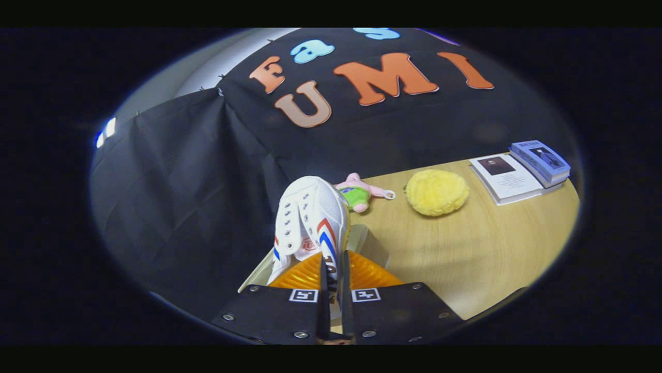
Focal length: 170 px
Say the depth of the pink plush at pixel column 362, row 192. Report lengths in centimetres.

51.6 centimetres.

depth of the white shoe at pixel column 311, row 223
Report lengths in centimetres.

13.9 centimetres.

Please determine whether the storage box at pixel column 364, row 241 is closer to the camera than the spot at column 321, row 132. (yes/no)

Yes.

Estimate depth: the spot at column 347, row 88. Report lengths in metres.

0.547 metres.

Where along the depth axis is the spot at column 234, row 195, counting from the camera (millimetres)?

826 millimetres.

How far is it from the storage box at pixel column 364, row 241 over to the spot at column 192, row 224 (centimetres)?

85.0 centimetres.

